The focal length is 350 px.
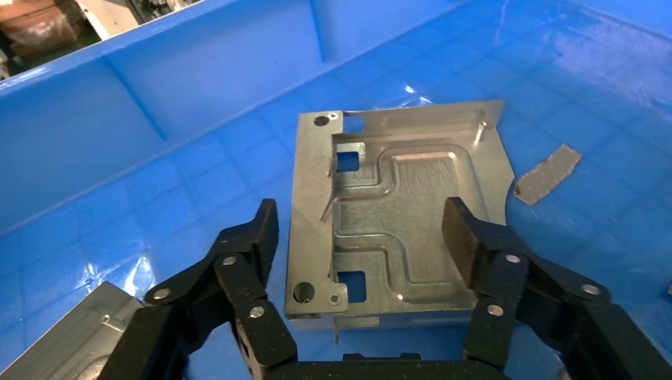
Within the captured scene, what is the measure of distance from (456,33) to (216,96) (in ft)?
0.647

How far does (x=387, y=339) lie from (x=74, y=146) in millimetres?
216

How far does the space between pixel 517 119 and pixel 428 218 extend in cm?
10.1

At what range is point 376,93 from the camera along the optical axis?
0.254 m

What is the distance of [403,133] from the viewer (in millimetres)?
213

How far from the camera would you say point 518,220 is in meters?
0.185

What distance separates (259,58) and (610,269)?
9.31 inches

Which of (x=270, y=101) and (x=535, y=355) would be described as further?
(x=270, y=101)

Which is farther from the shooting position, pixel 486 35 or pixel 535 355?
pixel 486 35

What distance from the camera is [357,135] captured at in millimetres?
209

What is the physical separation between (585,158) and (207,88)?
0.789 feet

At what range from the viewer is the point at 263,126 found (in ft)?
0.819

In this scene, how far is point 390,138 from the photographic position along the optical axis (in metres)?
0.212

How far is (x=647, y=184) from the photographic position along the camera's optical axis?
187 millimetres

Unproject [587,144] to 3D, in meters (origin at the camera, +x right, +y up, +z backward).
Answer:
(0.152, 0.030, -0.207)

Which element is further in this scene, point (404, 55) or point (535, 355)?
point (404, 55)

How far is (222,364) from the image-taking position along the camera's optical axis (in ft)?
0.539

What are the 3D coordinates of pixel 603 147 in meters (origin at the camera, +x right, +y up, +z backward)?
(0.159, 0.028, -0.204)

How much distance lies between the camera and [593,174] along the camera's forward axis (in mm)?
195

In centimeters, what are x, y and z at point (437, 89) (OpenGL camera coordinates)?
(7.3, 7.6, -24.9)

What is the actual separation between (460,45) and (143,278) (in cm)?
27.7
